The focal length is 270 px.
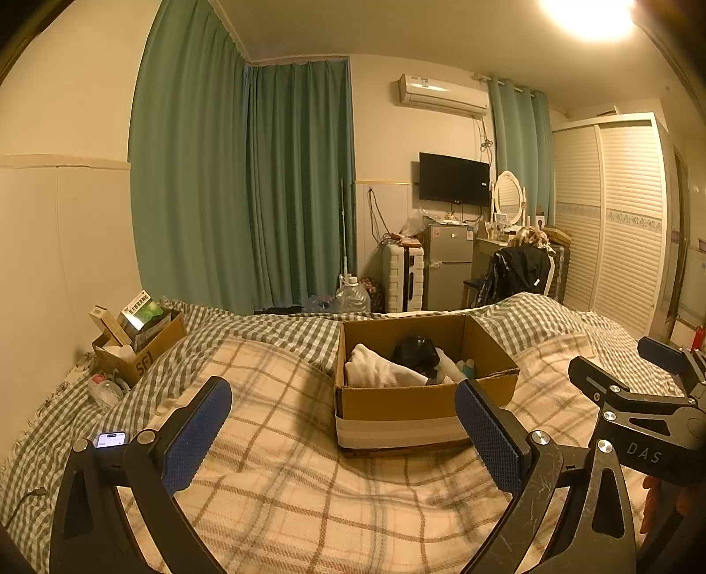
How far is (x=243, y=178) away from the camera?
79.63 inches

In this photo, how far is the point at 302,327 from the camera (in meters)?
0.533

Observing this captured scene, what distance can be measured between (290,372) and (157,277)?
86.4 centimetres

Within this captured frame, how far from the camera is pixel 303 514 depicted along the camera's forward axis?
0.170m

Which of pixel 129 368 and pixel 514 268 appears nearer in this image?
pixel 129 368

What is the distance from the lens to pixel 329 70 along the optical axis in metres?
1.828

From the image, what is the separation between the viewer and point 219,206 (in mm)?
1521

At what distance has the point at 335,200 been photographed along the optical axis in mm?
2259

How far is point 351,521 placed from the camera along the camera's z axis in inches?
6.81

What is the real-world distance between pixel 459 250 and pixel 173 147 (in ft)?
6.716

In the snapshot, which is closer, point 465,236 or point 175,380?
point 175,380

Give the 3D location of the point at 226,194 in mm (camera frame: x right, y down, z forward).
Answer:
(-772, -717, 1595)

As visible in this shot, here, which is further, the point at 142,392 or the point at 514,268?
the point at 514,268

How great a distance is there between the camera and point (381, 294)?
87.62 inches

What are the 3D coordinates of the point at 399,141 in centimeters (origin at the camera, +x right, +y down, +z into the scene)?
(50.7, -143.3, 207.1)

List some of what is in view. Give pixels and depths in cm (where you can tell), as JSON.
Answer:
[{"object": "small fridge", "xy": [448, 265], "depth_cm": 202.6}, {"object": "open cardboard box", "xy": [411, 404], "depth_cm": 26.3}, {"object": "louvred wardrobe", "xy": [618, 220]}, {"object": "plaid blanket", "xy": [283, 499], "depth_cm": 18.0}]

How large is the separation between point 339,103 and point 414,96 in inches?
26.52

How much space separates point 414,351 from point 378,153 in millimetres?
2199
